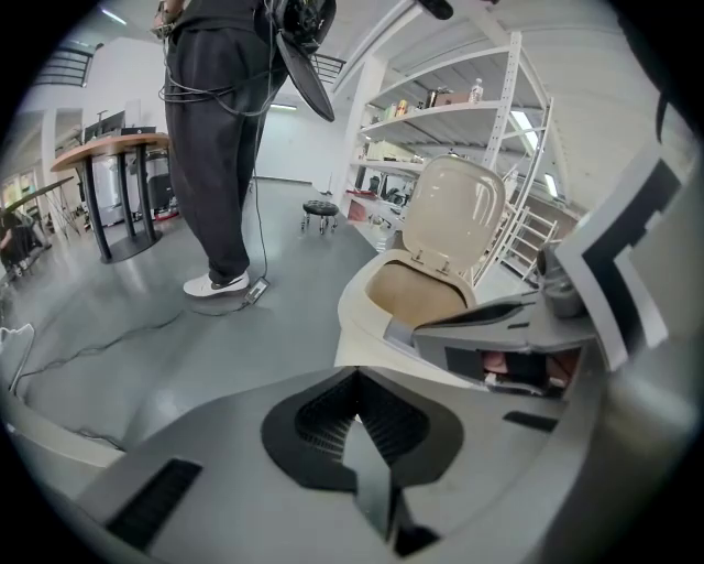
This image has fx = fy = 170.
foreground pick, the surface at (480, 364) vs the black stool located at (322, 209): surface at (480, 364)
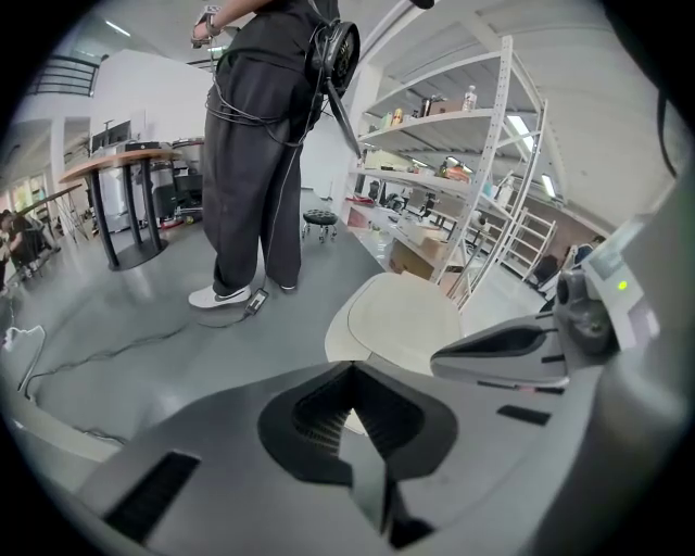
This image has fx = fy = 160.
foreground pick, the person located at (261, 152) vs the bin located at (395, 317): bin
